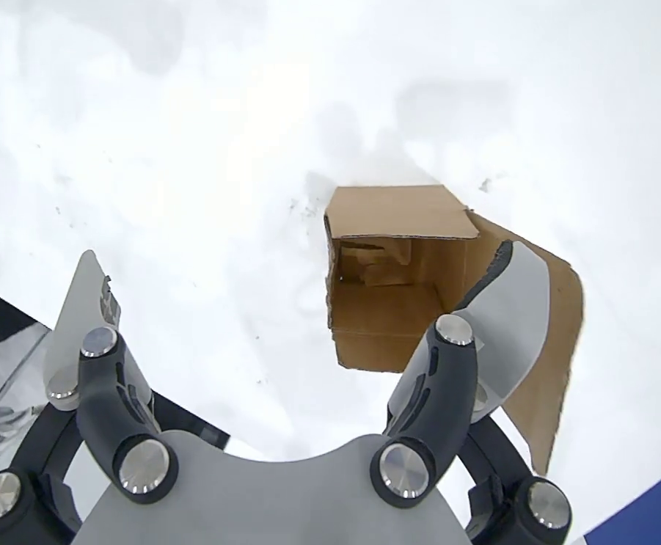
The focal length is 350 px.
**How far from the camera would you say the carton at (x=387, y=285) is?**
~292 mm

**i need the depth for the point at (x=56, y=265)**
~346 mm

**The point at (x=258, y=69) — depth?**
~247 mm

